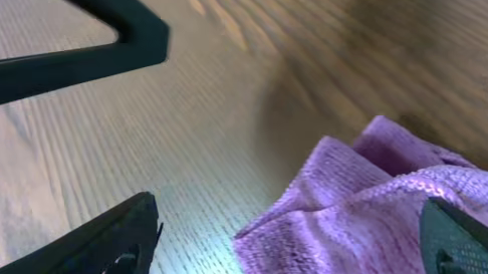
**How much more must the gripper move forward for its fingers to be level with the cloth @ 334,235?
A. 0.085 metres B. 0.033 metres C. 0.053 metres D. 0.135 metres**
B. 0.033 metres

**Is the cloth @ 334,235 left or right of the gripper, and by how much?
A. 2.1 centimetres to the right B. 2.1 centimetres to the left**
A. 2.1 centimetres to the right

